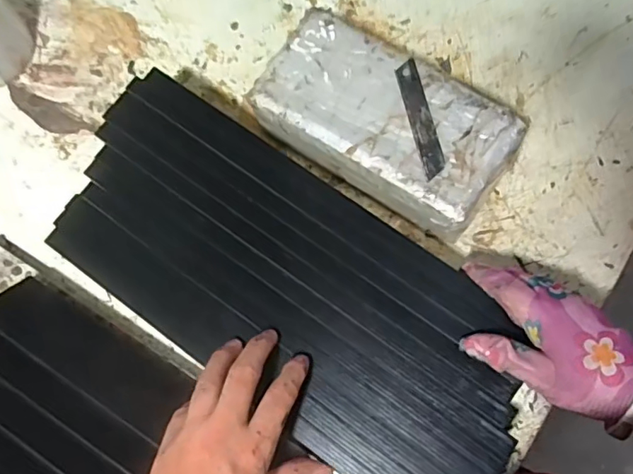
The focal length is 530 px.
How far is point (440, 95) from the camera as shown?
421 millimetres

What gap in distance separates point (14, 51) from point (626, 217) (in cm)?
58.3

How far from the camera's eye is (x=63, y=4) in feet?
1.871

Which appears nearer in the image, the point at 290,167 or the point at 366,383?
the point at 366,383

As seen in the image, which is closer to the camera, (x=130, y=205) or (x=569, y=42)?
(x=130, y=205)

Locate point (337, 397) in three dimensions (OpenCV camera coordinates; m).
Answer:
(0.016, 0.118, 0.380)

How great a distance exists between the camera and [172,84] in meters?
0.467

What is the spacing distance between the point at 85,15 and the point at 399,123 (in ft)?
1.154

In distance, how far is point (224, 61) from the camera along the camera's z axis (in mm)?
532

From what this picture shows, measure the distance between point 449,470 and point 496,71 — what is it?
35.7 centimetres

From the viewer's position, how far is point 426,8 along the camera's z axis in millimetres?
524

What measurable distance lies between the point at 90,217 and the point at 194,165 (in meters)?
0.092

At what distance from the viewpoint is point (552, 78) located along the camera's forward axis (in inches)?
19.24

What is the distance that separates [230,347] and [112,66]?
0.321 metres

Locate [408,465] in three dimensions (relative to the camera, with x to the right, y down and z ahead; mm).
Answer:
(65, 162, 359)

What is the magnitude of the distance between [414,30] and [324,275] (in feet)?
0.886

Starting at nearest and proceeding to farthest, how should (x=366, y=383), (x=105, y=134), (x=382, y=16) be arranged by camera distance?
1. (x=366, y=383)
2. (x=105, y=134)
3. (x=382, y=16)

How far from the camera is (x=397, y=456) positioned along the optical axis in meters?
0.362

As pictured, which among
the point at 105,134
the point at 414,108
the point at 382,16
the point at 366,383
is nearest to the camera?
the point at 366,383

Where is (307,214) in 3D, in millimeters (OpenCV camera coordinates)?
(-6, -17, 416)

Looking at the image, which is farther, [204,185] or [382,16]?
[382,16]

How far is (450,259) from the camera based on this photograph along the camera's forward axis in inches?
17.82

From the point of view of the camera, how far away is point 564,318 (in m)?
0.338
